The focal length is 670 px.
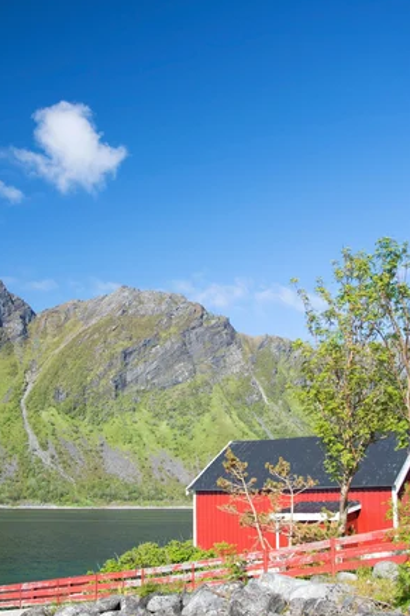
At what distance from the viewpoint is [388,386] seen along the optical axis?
21556 millimetres

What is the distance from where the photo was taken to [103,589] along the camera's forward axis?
25.2 m

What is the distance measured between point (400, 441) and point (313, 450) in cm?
1260

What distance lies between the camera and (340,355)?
2587 centimetres

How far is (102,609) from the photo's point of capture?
22.3 m

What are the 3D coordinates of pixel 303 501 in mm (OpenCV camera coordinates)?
(4853, 9518, 32689)

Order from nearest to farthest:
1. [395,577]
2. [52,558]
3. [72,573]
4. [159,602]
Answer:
1. [395,577]
2. [159,602]
3. [72,573]
4. [52,558]

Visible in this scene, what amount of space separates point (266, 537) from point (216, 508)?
3.71 m

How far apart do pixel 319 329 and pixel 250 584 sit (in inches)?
452

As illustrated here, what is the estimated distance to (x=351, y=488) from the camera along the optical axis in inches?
1231

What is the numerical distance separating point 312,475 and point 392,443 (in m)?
4.38

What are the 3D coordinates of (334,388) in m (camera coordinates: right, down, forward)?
(5.14, 3.20, 26.45)

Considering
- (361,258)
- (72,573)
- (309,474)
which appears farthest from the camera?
(72,573)

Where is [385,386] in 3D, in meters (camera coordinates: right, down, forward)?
(6.42, 2.82, 23.81)

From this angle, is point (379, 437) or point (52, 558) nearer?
point (379, 437)

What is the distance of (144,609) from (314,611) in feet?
25.0

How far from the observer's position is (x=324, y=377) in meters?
26.1

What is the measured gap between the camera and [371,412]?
25.7m

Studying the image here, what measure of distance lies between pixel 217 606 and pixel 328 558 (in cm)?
373

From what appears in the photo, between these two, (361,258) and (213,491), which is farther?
(213,491)

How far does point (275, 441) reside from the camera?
130 ft

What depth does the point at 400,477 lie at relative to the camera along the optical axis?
30.2m

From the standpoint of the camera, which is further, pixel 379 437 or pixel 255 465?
pixel 255 465
